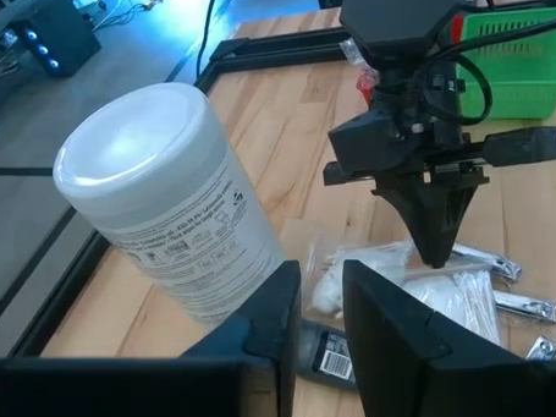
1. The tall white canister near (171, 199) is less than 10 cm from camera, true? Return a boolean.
False
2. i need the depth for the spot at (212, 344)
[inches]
About 2.4 in.
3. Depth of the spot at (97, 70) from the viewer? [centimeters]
About 330.3 cm.
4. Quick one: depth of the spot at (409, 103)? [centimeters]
About 26.0 cm.
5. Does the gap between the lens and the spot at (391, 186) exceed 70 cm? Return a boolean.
False
